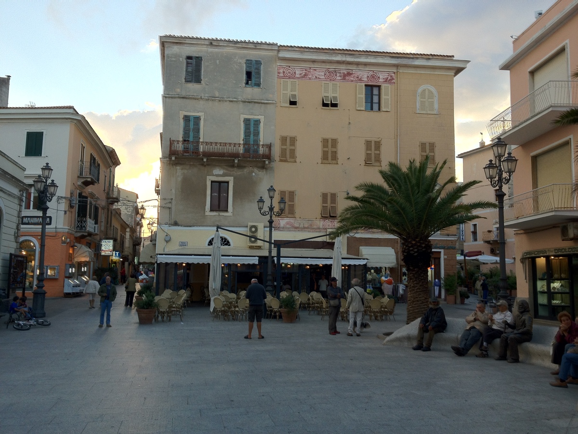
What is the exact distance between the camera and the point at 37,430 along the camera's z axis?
549 cm

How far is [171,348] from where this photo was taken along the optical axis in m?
11.2

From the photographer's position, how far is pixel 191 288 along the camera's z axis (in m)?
26.8

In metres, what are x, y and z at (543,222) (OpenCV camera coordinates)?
(7.91, 0.17, 16.25)

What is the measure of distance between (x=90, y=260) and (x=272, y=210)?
2109 centimetres

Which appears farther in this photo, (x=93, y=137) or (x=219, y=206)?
(x=93, y=137)

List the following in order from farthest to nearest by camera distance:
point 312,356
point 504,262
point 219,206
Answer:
point 219,206 > point 504,262 > point 312,356

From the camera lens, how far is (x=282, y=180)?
2944cm

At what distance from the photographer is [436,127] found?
3058 centimetres

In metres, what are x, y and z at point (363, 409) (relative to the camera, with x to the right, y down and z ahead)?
(0.91, 2.36, 6.41)

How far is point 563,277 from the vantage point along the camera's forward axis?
1625 cm

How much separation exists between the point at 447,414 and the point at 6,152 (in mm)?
30915

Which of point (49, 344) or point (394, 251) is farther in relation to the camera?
point (394, 251)

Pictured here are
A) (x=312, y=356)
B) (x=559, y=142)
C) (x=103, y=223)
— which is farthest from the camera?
(x=103, y=223)

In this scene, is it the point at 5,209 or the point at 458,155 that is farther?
the point at 458,155

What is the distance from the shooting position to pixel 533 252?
17.3 m

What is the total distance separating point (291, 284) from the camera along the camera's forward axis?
26.8 meters

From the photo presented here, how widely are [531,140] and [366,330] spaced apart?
8.77 metres

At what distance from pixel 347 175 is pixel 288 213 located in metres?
4.01

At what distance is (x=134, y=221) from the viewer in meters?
77.6

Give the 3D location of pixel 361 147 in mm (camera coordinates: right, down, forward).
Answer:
(4147, -3981, 30125)

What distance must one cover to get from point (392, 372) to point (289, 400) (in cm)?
270

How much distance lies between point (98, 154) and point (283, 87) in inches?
674
